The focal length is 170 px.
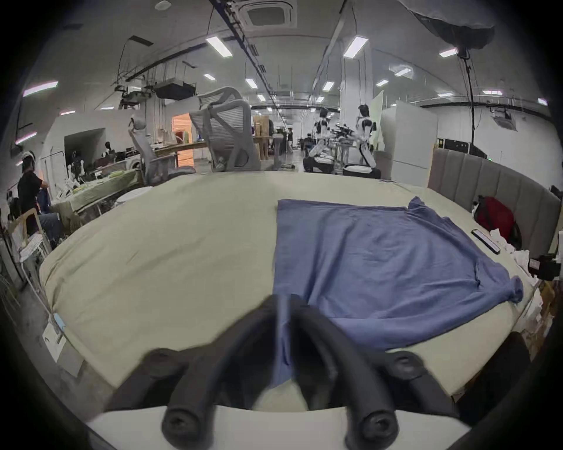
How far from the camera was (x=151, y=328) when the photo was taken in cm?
14.3

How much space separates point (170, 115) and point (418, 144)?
340.59 inches

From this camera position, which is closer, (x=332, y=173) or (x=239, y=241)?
(x=239, y=241)

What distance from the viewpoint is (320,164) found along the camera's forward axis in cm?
347.5

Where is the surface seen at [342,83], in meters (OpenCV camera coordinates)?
(2.127, -5.010, 4.231)

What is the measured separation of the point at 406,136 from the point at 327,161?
180.7 cm

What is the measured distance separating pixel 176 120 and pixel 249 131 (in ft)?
24.05

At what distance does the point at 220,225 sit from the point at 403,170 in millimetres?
3435

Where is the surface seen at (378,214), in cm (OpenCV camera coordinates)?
(29.7, -3.5, 46.2)

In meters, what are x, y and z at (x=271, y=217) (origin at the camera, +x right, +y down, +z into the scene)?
(-0.028, -0.020, 0.431)

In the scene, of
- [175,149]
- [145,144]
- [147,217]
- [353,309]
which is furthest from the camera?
[175,149]

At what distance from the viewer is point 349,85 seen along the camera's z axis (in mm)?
4075

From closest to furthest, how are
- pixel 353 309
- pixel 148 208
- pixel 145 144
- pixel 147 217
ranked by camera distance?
1. pixel 353 309
2. pixel 147 217
3. pixel 148 208
4. pixel 145 144

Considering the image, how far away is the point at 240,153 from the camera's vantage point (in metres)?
1.07

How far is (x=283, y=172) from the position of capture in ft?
3.39

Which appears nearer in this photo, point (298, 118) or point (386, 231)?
point (386, 231)

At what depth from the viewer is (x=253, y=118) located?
1.73 meters

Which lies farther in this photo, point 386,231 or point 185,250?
point 386,231

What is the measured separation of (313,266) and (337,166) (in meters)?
4.00

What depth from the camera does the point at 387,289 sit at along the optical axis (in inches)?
8.31

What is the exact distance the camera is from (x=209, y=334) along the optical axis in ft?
0.51

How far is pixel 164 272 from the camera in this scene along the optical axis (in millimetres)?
235

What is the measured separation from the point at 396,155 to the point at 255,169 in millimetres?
2824
